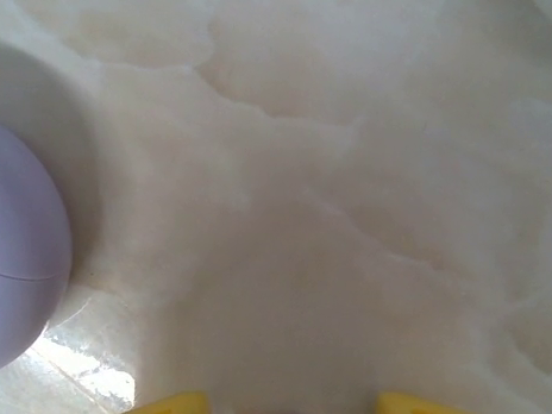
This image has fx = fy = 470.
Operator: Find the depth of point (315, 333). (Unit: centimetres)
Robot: About 8.9 cm from the camera.
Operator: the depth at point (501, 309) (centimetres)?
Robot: About 8.6 cm from the camera.
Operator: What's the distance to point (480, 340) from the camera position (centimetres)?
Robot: Depth: 8.7 cm.
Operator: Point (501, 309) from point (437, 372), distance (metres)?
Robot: About 0.017 m, straight-line.
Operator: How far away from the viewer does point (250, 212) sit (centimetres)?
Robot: 8.6 cm or so.
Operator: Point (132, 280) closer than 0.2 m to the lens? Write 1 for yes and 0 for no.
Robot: 1
